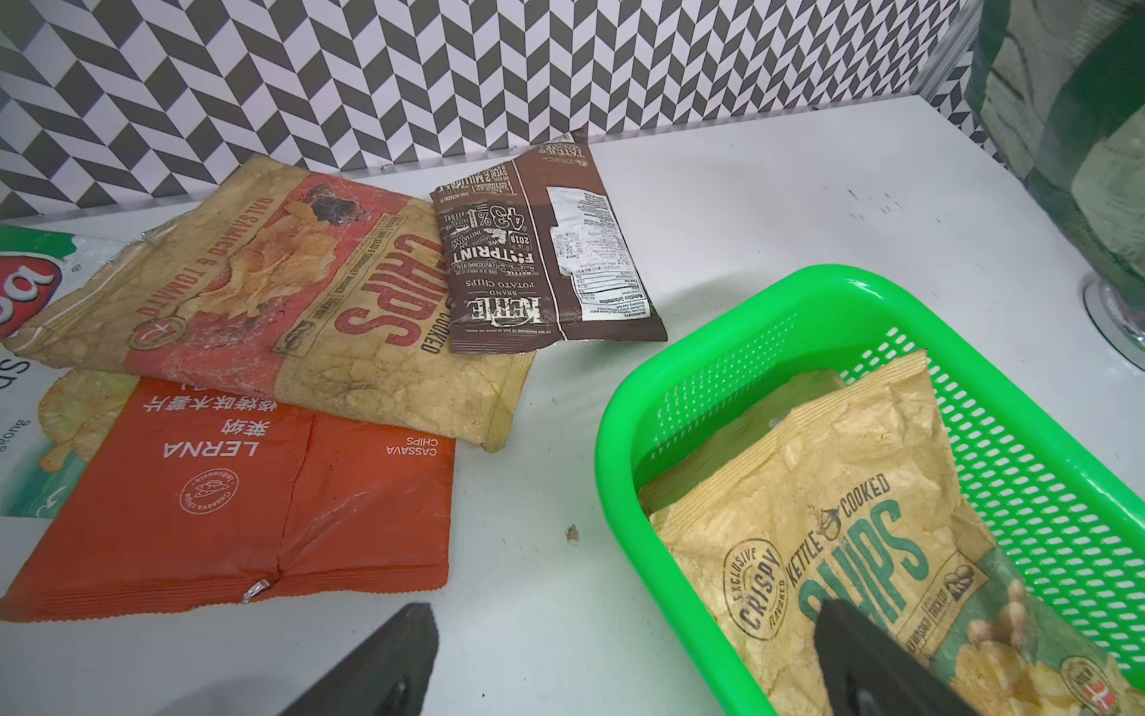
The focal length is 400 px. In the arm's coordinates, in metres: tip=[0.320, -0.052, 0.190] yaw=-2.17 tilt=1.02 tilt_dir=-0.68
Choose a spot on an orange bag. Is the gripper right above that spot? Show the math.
Orange bag: pixel (236, 498)
Where the gripper would land: (566, 625)
Offset right in the picture ≈ -0.189 m
Offset up in the picture ≈ 0.056 m
Picture right, in the arm's axes = (cos(yaw), sin(yaw)) = (cos(-2.17), sin(-2.17)) = (-0.564, -0.826)
Picture up, in the arm's axes = (-sin(yaw), cos(yaw)) = (0.826, -0.564)
Move = offset right * picture right + offset up * picture up = -0.189 * (-0.564, -0.826) + 0.056 * (0.826, -0.564) = (0.153, 0.125) m
Target = tip + move = (0.320, -0.052) + (0.153, 0.125) = (0.473, 0.073) m
Distance to move = sqrt(0.153^2 + 0.125^2) = 0.198 m
Lined up (within 0.02 m)? 0.198 >= 0.02, so no
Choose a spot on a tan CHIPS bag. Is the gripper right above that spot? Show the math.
Tan CHIPS bag: pixel (280, 296)
Where the gripper would land: (566, 625)
Offset right in the picture ≈ -0.206 m
Offset up in the picture ≈ 0.180 m
Picture right, in the arm's axes = (cos(yaw), sin(yaw)) = (cos(-2.17), sin(-2.17)) = (-0.564, -0.826)
Picture up, in the arm's axes = (-sin(yaw), cos(yaw)) = (0.826, -0.564)
Move = offset right * picture right + offset up * picture up = -0.206 * (-0.564, -0.826) + 0.180 * (0.826, -0.564) = (0.265, 0.069) m
Target = tip + move = (0.320, -0.052) + (0.265, 0.069) = (0.585, 0.017) m
Distance to move = sqrt(0.265^2 + 0.069^2) = 0.274 m
Lined up (within 0.02 m)? 0.274 >= 0.02, so no
